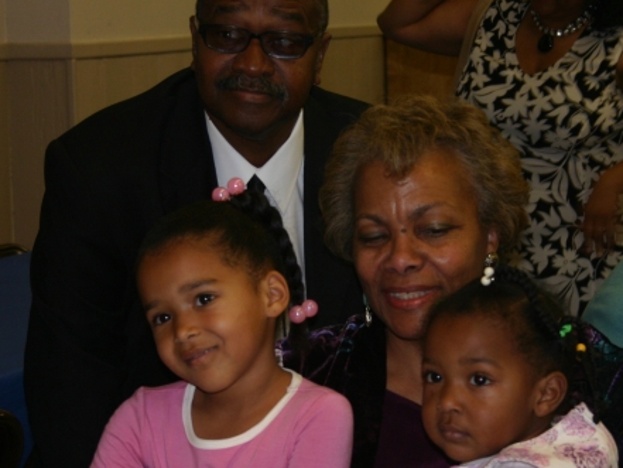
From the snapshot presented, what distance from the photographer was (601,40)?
149 inches

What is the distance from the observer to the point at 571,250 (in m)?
3.84

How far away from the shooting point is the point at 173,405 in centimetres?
195

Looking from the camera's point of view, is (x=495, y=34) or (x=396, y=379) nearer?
(x=396, y=379)

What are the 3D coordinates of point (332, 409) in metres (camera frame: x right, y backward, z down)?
(0.04, -1.84, 0.30)

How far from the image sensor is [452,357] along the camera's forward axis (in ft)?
5.98

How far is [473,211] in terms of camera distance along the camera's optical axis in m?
2.12

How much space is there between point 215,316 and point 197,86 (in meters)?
0.72

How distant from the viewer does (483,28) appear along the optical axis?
13.1 ft

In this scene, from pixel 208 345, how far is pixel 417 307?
45 cm

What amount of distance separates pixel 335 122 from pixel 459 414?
37.4 inches

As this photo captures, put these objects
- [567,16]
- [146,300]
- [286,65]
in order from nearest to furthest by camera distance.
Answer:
[146,300], [286,65], [567,16]

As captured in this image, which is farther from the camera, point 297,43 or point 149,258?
point 297,43

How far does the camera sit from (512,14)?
3954 millimetres

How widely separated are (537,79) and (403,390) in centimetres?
197

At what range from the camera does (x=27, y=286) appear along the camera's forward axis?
3791mm

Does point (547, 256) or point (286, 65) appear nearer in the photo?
point (286, 65)

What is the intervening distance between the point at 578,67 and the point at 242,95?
1895 mm

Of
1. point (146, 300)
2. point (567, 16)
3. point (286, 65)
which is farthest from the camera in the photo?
point (567, 16)

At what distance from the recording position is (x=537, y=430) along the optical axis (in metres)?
1.85

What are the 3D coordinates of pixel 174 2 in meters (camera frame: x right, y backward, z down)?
(-0.71, -5.54, -1.20)

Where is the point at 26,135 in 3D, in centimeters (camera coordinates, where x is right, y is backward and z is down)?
(-138, -518, -48)

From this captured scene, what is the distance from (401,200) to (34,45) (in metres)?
3.42
